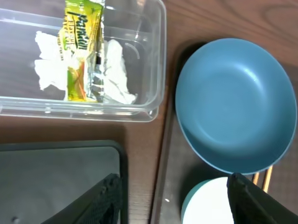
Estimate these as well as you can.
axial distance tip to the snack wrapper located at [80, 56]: 18cm
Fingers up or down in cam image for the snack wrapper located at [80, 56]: up
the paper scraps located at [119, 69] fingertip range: 21cm
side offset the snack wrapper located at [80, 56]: left: 11cm
